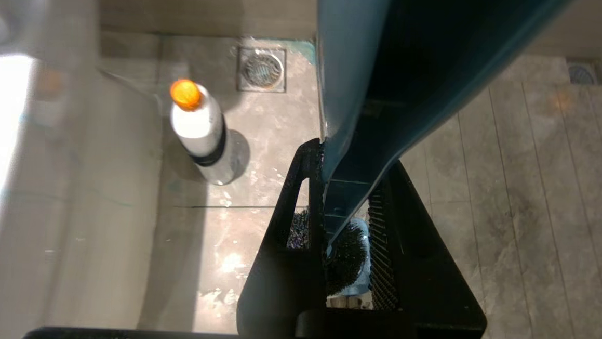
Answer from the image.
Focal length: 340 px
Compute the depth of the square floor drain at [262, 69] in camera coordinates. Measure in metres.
That's 0.668 metres.

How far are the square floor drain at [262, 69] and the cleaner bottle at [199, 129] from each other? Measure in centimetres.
Approximately 30.9 centimetres.

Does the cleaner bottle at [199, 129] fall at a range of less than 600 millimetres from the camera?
yep

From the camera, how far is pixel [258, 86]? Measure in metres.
That's 0.658 metres.

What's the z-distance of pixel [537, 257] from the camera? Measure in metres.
It's 0.605 metres away.

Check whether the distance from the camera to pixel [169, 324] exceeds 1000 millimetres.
nope

